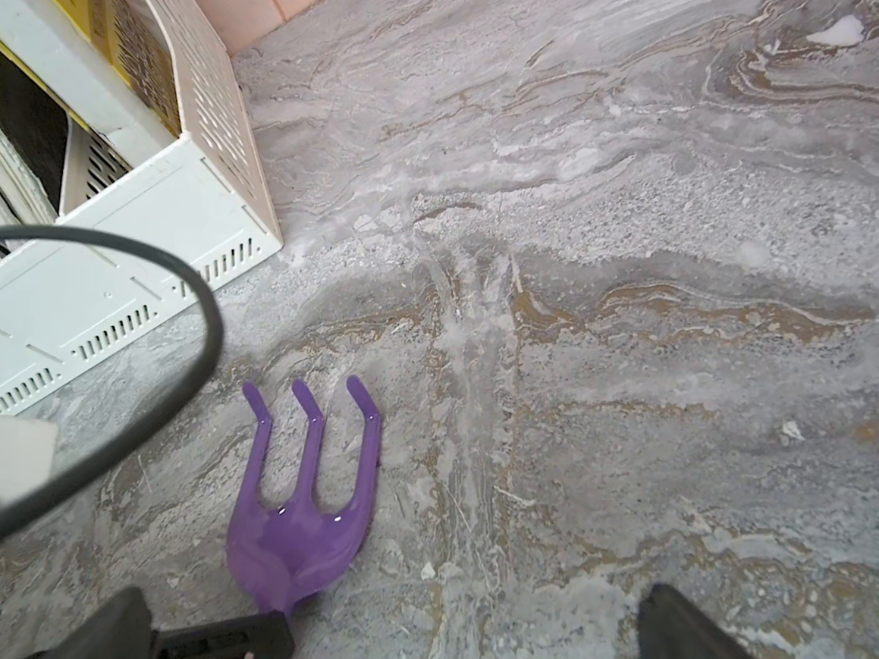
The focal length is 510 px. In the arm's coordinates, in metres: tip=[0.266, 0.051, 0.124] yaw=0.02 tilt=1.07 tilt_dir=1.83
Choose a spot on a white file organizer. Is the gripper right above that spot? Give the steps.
White file organizer: pixel (61, 302)
Spot straight below the gripper: (529, 642)
Error right in the image ≈ -0.248 m
Error up in the image ≈ 0.166 m
Image right, in the arm's axes = (cos(yaw), sin(yaw)) = (cos(0.02), sin(0.02)) = (1.000, 0.020)
Image up, in the arm's axes = (-sin(yaw), cos(yaw)) = (-0.020, 1.000)
Move = error right · image right + error up · image up = -0.248 · (1.000, 0.020) + 0.166 · (-0.020, 1.000) = (-0.251, 0.161) m
Target = tip + move = (0.266, 0.051) + (-0.251, 0.161) = (0.015, 0.212) m
Length of the move = √((-0.251)² + 0.161²) = 0.298 m
Lined up (within 0.02 m)? 0.298 ≥ 0.02, so no
